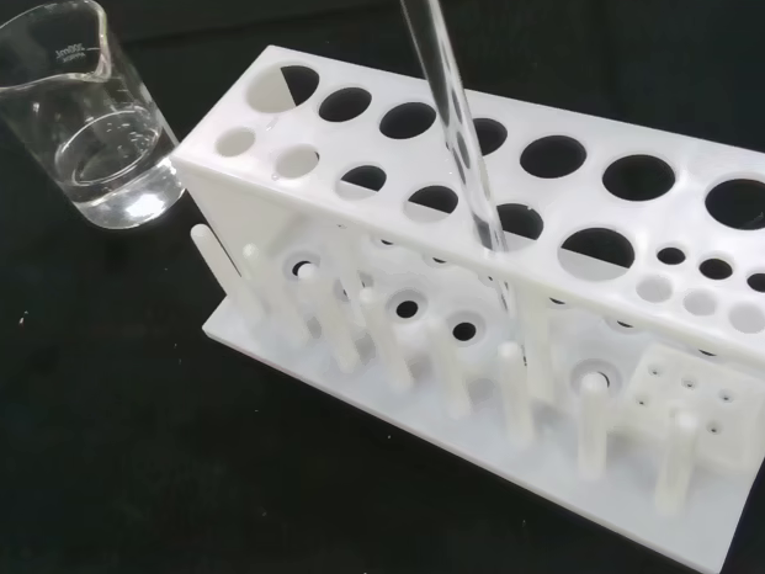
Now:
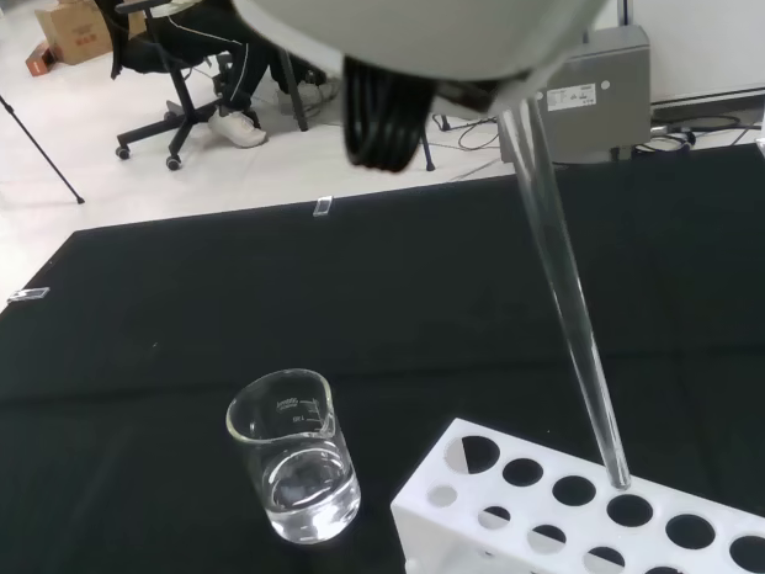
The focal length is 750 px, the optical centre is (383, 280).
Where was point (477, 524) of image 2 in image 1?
[275, 172]
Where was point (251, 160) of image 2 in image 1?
out of view
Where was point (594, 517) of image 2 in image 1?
[427, 151]
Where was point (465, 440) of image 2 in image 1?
[285, 73]
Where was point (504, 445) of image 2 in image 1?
[327, 73]
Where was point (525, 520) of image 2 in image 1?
[338, 162]
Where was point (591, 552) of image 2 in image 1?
[415, 195]
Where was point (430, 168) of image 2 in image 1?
out of view
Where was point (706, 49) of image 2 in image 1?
out of view
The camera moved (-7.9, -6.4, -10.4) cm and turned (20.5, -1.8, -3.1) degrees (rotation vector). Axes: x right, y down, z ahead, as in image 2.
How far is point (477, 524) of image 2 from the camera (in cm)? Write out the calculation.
In image 1: (275, 172)
Lens distortion: small
With the camera's turn undone = (275, 172) rotated by (-20.5, 1.8, 3.1) degrees = (297, 438)
Shift in x = 297 − 477 = -180 px
Pixels from centre = 297 − 383 = -86 px
Depth = (focal length × move right − pixels from centre × move ahead) ÷ shift = (750 × (-7.9) − (-86) × (-10.4)) ÷ (-180) = (-5925 − 894.4) ÷ (-180) = -6819.4 ÷ (-180) = 37.9 cm
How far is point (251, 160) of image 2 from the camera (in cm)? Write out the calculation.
In image 1: out of view, so can't triangulate
Estimated depth ≈ 314.7 cm
